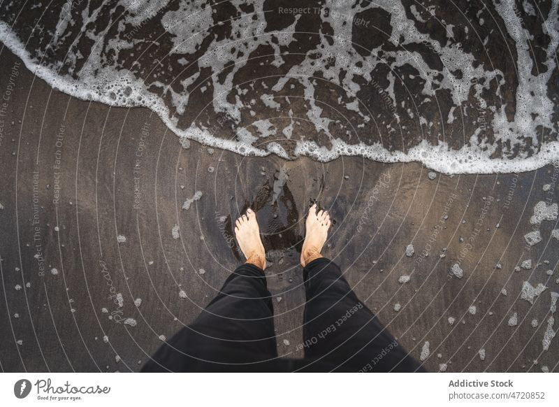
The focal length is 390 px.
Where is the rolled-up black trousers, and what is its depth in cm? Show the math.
Position in the image: (255, 333)
Edges: (152, 356), (385, 329)
Apparent span = √((385 - 152)² + (356 - 329)²) = 235 px
Actual span ≈ 50.0 cm
Distance from the camera = focal length × actual span / apparent span = 390 × 50.0 / 235 = 83.0 cm
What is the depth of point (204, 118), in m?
0.874
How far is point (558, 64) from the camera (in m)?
0.896
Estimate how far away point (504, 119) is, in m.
0.892
